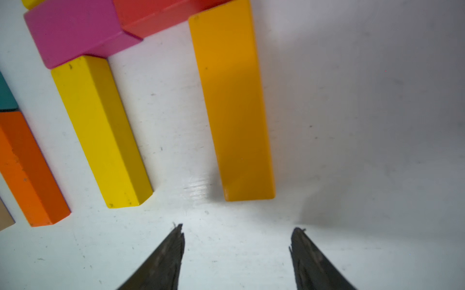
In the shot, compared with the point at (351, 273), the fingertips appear higher.
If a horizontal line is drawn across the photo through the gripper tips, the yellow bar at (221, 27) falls above it.
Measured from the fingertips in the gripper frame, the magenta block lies 0.092 metres left, 0.101 metres up and 0.045 metres forward.
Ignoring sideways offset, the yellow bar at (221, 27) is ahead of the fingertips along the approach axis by 0.030 metres.
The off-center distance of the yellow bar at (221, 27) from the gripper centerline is 0.010 metres left.
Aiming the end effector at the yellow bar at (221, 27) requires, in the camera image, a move up.
